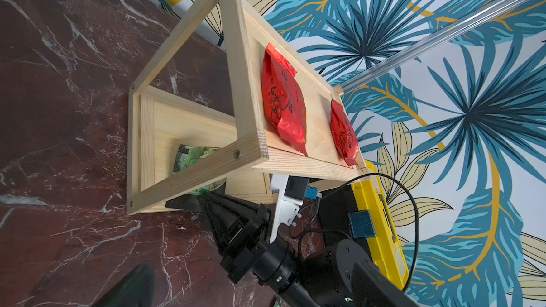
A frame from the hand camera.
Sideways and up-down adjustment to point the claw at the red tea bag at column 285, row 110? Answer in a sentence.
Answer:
Translate 29 millimeters to the right and 36 millimeters up.
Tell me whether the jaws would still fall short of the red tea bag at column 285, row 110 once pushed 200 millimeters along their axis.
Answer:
no
